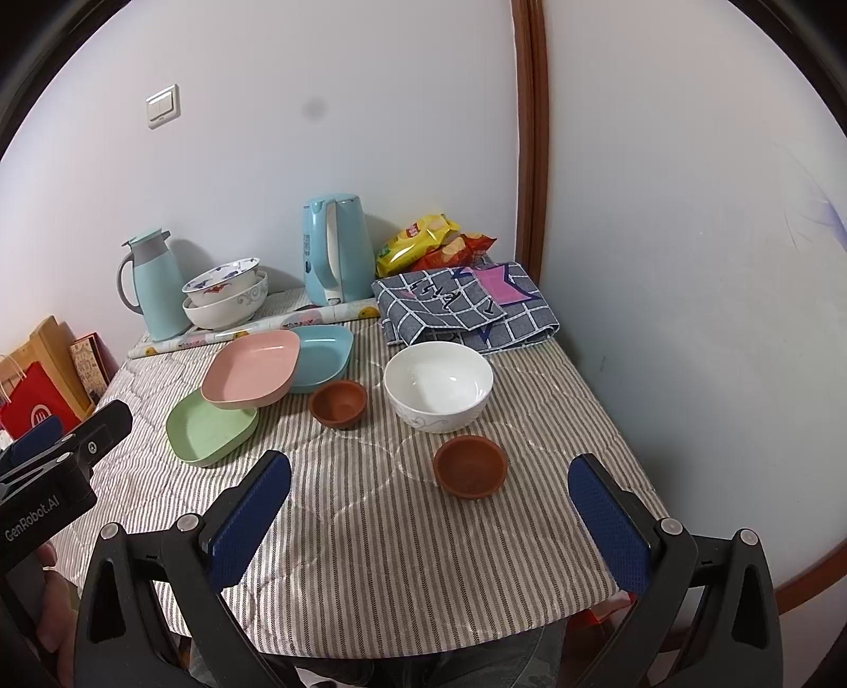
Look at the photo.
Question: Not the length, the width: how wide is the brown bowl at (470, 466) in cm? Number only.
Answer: 7.3

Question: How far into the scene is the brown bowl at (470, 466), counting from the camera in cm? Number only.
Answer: 32.0

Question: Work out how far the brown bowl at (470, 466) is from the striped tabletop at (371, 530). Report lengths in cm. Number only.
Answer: 11.9

